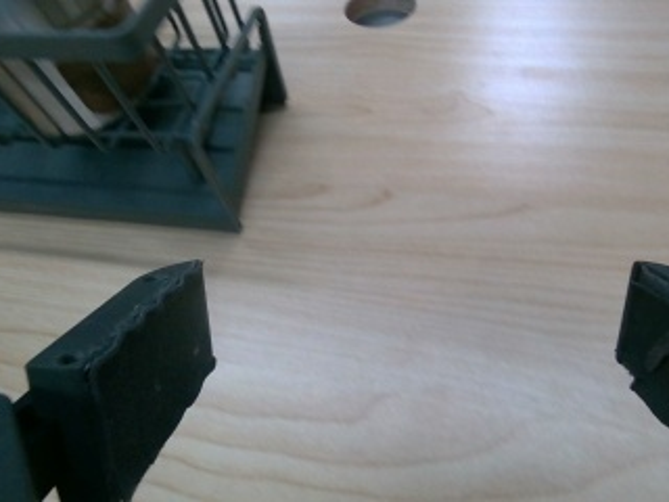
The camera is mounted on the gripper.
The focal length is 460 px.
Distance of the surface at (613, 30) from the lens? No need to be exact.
Around 254 mm.

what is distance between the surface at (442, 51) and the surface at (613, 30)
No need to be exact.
Roughly 102 mm in a straight line.

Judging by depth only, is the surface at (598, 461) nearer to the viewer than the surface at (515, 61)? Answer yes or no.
Yes

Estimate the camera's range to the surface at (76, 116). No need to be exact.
I'd say 199 mm.

